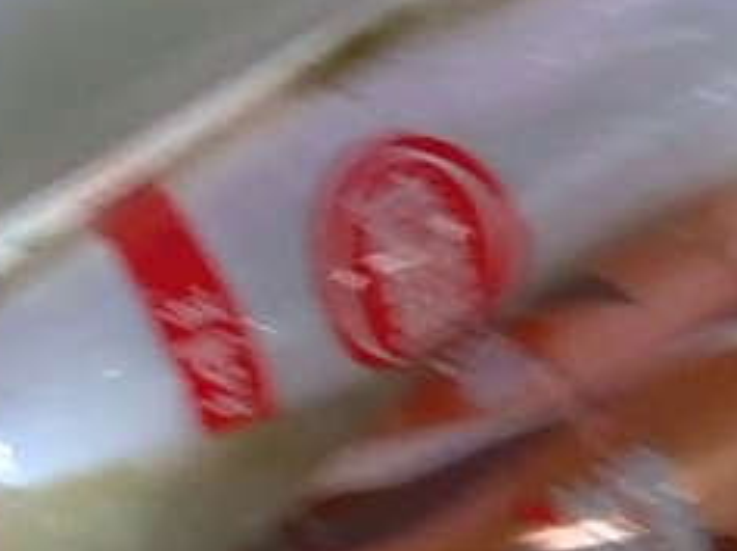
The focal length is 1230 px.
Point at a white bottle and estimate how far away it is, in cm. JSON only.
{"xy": [502, 207], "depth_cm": 20.9}
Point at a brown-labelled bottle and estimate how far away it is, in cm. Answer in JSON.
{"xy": [626, 518], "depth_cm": 19.3}
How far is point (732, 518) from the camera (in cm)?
19.6
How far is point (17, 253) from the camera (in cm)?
20.9
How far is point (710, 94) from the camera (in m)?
0.219
